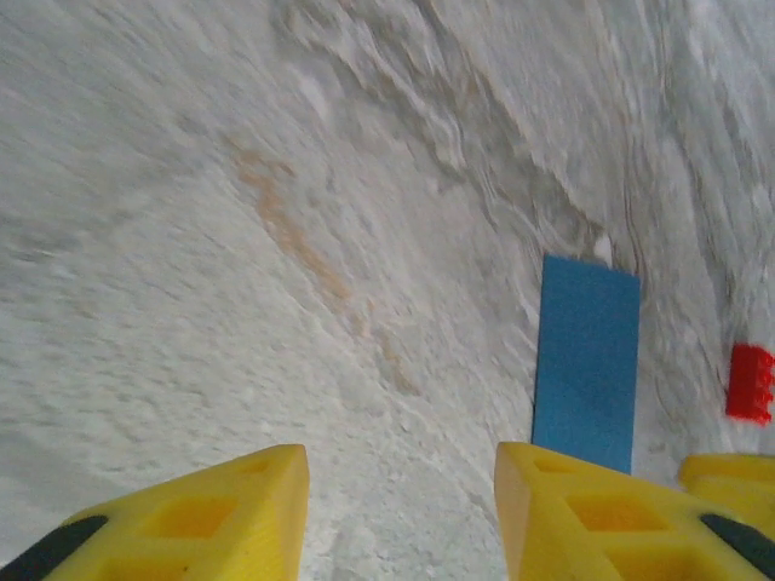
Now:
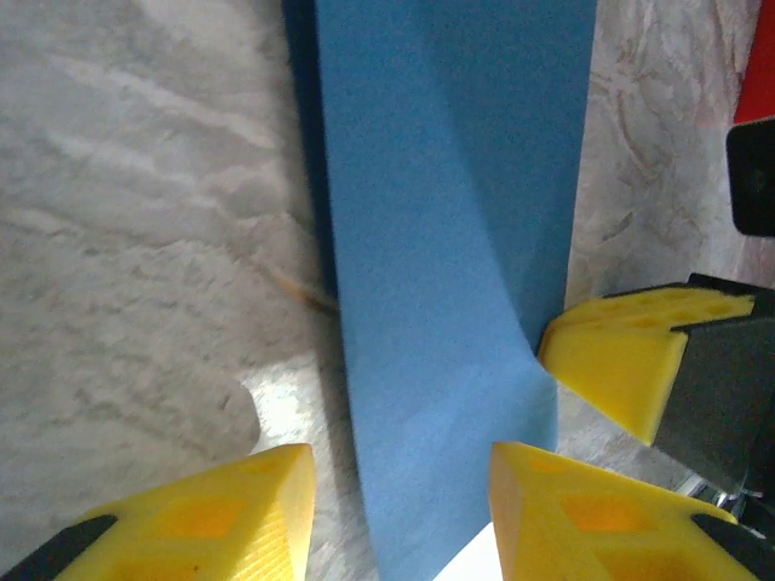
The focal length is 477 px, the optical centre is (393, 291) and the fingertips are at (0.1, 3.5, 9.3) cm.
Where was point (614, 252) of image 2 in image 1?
[656, 463]
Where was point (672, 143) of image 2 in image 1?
[686, 412]
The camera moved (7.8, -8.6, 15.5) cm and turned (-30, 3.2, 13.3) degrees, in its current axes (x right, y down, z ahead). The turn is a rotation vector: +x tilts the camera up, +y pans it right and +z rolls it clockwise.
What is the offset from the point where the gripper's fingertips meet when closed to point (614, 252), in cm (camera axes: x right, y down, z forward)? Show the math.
In image 1: (656, 463)
Lens distortion: small
With the camera's turn undone = (656, 463) rotated by (30, -3.2, -13.3) degrees = (621, 147)
Disparity in y = 147 − 252 = -105 px
Pixels from centre = 147 − 291 = -144 px
Depth = (focal length × move down − pixels from centre × move ahead) ÷ disparity = (477 × (-8.6) − (-144) × 15.5) ÷ (-105) = (-4102.2 − (-2232)) ÷ (-105) = -1870.2 ÷ (-105) = 17.8 cm
Right of the camera = (x − centre x) × depth ÷ focal length = (614 − 393) × 17.8 ÷ 477 = 8.2 cm
Down from the camera = (y − centre y) × depth ÷ focal length = (252 − 291) × 17.8 ÷ 477 = -1.5 cm
From the fingertips = (right, down, depth) − fingertips = (8.2, -1.5, 17.8) − (0.1, 3.5, 9.3) = (8.1, -5.0, 8.5) cm
Would the fingertips close on that exact spot? no
